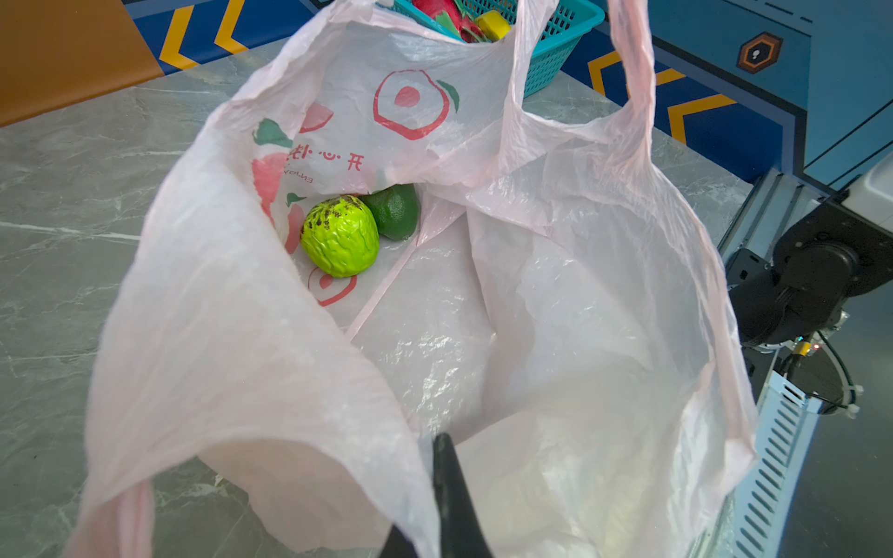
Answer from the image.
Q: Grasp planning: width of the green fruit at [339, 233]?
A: Just about 6.7 centimeters.
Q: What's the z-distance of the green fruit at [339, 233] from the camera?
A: The depth is 27.5 centimeters.
